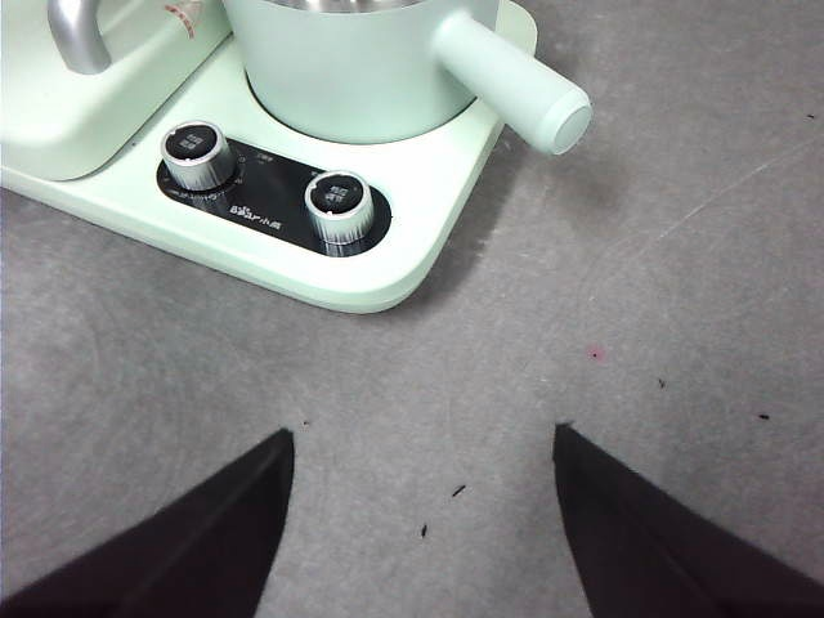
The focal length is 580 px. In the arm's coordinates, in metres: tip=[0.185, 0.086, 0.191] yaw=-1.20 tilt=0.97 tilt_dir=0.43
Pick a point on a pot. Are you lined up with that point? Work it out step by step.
Pot: pixel (350, 71)
Going straight down, the gripper lands at: (447, 584)
Gap right in the picture ≈ -0.042 m
Gap up in the picture ≈ 0.214 m
Picture right, in the arm's axes = (cos(yaw), sin(yaw)) = (cos(-1.20), sin(-1.20)) = (0.362, -0.932)
Picture up, in the arm's axes = (-sin(yaw), cos(yaw)) = (0.932, 0.362)
Move = gap right × picture right + gap up × picture up = -0.042 × (0.362, -0.932) + 0.214 × (0.932, 0.362) = (0.184, 0.117) m
Goal = tip + move = (0.185, 0.086) + (0.184, 0.117) = (0.369, 0.203) m
Length of the move = √(0.184² + 0.117²) = 0.218 m
Lined up (within 0.02 m)? 0.218 ≥ 0.02, so no
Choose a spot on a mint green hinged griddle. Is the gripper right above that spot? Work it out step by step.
Mint green hinged griddle: pixel (310, 166)
Going straight down, the gripper lands at: (447, 584)
Gap right in the picture ≈ -0.072 m
Gap up in the picture ≈ 0.202 m
Picture right, in the arm's axes = (cos(yaw), sin(yaw)) = (cos(-1.20), sin(-1.20)) = (0.362, -0.932)
Picture up, in the arm's axes = (-sin(yaw), cos(yaw)) = (0.932, 0.362)
Move = gap right × picture right + gap up × picture up = -0.072 × (0.362, -0.932) + 0.202 × (0.932, 0.362) = (0.162, 0.140) m
Goal = tip + move = (0.185, 0.086) + (0.162, 0.140) = (0.347, 0.226) m
Length of the move = √(0.162² + 0.140²) = 0.214 m
Lined up (within 0.02 m)? 0.214 ≥ 0.02, so no
